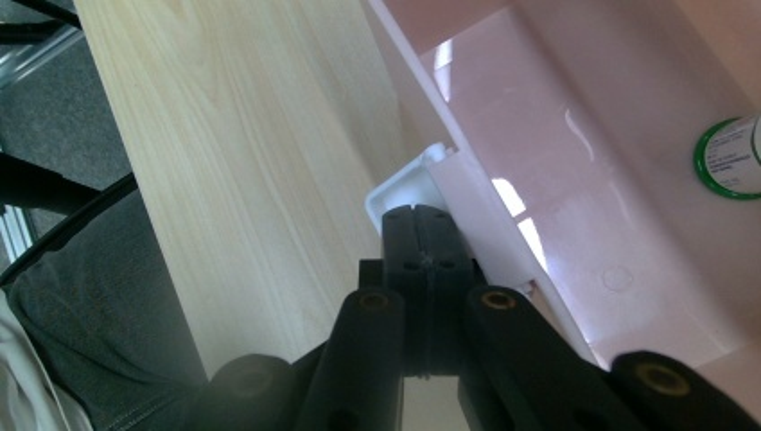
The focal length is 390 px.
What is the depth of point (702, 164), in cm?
18.7
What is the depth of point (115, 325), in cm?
32.1
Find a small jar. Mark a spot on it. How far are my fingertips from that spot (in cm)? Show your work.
Where the fingertips would meet: pixel (410, 237), depth ≈ 11.2 cm
Small jar: pixel (727, 149), depth ≈ 18.1 cm
Forward = object depth − fingertip depth = 18.1 − 11.2 = 6.9 cm
Right of the fingertips ≈ 15.4 cm
Down from the fingertips ≈ -3.7 cm
Distance = √(forward² + right² + down²) = √(6.9² + 15.4² + (-3.7)²) = 17.3 cm
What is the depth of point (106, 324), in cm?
32.0
